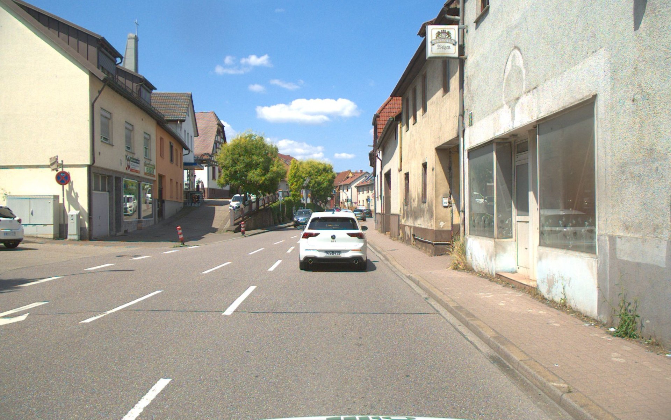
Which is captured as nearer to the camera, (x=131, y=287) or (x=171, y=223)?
(x=131, y=287)

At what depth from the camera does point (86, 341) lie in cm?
629

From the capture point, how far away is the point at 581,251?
24.0 ft

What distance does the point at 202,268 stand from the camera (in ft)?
48.8

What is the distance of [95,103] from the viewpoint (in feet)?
82.5

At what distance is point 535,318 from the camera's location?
23.5 feet

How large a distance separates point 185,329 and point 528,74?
6.45 metres

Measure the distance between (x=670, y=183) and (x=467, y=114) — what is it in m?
7.70

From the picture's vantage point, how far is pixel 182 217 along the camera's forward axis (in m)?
43.5

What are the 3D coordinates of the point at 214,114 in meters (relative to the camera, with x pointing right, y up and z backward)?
(-16.18, 11.17, -72.19)

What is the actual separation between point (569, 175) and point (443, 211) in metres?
8.00

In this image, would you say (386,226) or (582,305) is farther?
(386,226)

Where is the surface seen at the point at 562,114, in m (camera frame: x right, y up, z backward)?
(3.09, 1.22, -7.85)

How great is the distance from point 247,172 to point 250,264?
93.6 ft

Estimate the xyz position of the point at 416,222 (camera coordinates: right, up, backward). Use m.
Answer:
(2.69, -0.54, -20.07)

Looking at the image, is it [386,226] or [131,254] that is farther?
[386,226]

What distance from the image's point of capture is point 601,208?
6.70 m

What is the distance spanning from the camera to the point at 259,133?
44579 millimetres

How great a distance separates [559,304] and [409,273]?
5641 mm

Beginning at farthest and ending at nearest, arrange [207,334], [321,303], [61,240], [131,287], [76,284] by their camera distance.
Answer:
[61,240] > [76,284] > [131,287] > [321,303] > [207,334]

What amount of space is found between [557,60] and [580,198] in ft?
6.42

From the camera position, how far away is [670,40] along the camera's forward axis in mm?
5454

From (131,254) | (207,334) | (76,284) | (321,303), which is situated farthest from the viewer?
(131,254)
